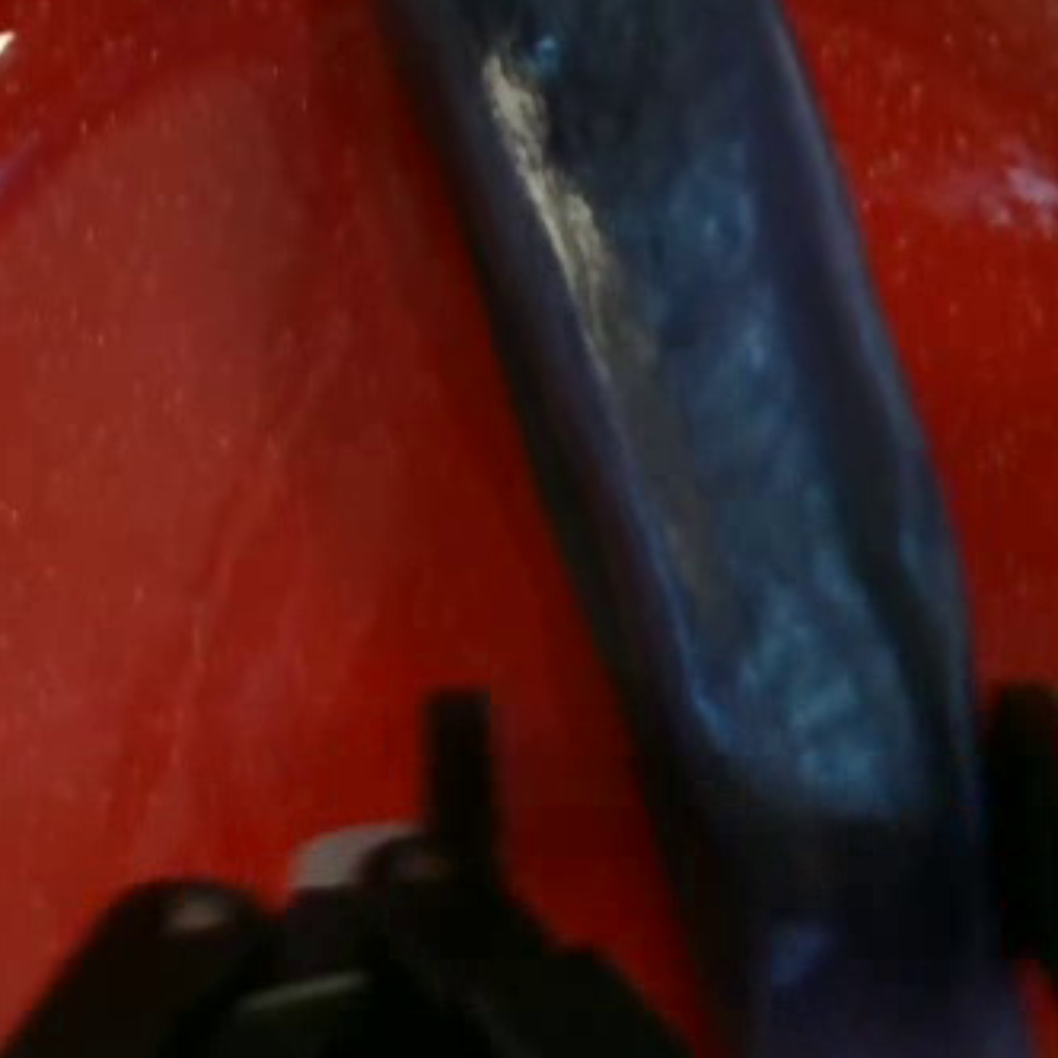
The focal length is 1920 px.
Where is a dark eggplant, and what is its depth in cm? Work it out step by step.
Position in the image: (709, 422)
Opposite edges: (544, 484), (897, 365)
Size in pixels = √((897 − 544)² + (484 − 365)²) = 373 px
True size ≈ 3.9 cm
Distance = focal length × true size ÷ size in pixels = 1920 × 3.9 ÷ 373 = 20.1 cm
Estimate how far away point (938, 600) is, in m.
0.193
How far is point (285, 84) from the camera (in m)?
0.241
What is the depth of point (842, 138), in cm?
23.5
